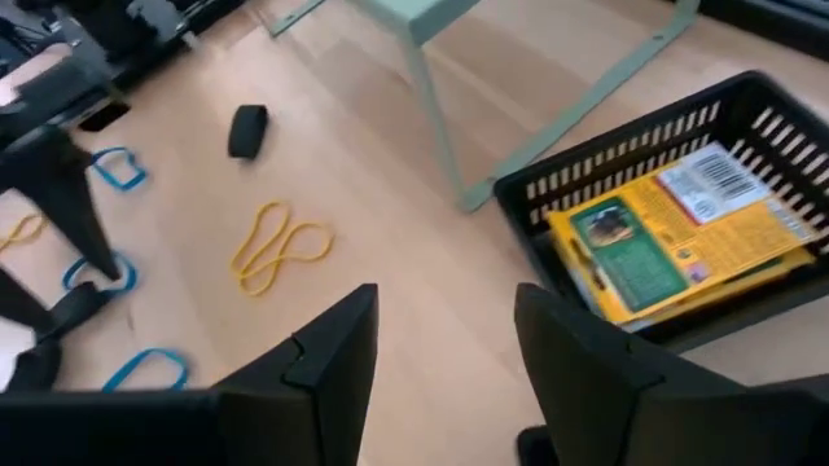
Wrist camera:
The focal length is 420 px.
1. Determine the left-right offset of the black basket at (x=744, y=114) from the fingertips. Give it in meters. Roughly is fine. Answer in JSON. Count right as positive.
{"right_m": 0.17}
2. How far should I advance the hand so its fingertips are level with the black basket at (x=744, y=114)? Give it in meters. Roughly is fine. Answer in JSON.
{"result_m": 0.14}
